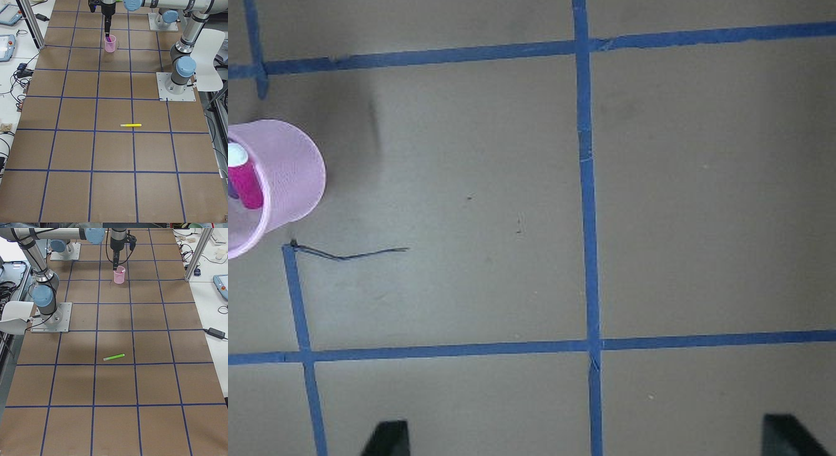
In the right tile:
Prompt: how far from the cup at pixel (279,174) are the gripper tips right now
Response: Roughly 303 mm.

